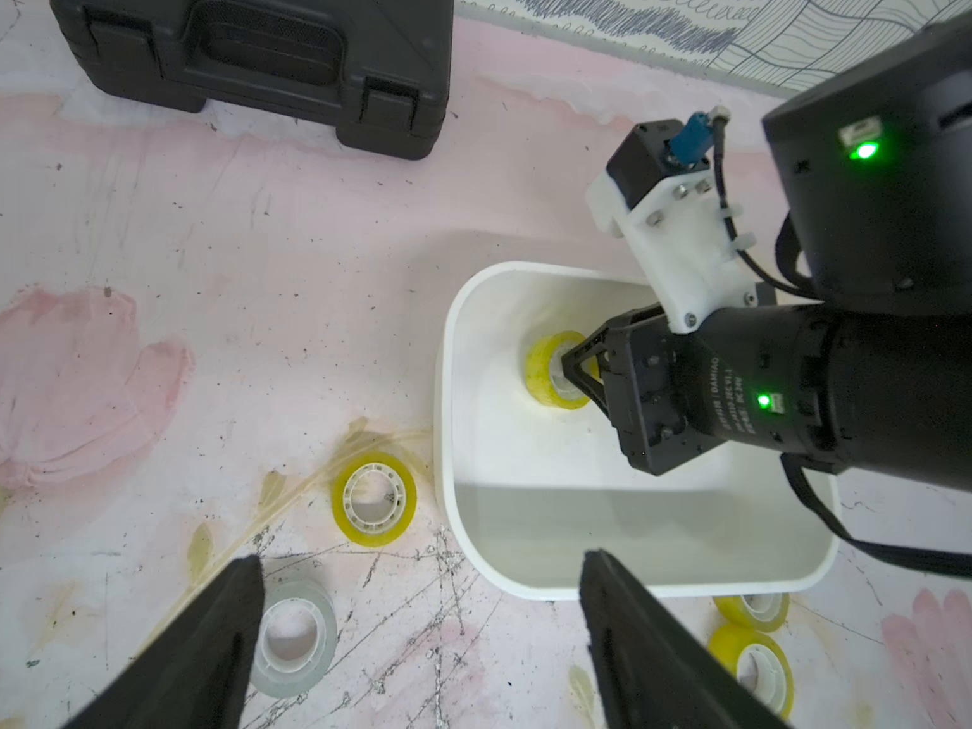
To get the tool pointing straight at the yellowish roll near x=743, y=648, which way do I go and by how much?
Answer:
19.9 cm to the right, 19.1 cm down
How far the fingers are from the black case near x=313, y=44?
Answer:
30.3 cm
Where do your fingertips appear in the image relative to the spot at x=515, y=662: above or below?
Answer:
above
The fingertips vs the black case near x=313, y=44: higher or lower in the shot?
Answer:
lower
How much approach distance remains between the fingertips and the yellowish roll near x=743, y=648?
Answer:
9.2 cm
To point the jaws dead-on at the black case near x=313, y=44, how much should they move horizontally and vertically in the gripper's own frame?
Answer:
7.1 cm to the left, 12.3 cm up
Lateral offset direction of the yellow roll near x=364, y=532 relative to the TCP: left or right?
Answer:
left
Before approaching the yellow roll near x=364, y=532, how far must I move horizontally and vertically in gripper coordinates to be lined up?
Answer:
3.2 cm to the left, 10.7 cm down
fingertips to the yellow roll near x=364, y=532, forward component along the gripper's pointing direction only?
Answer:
10.3 cm
